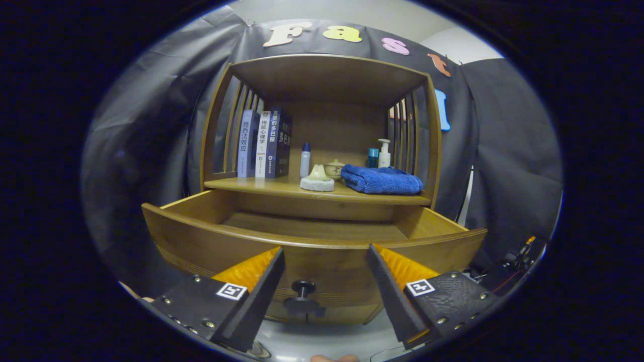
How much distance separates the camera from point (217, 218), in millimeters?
It's 338 millimeters away.
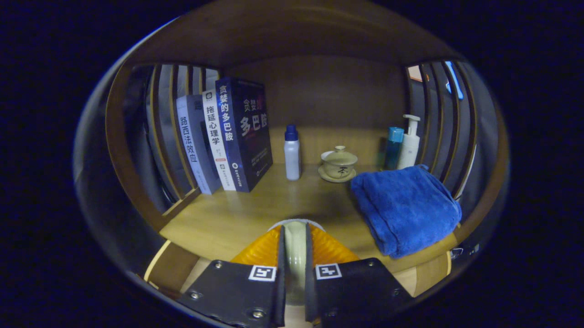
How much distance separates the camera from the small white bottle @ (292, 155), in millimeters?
It's 318 millimeters away.
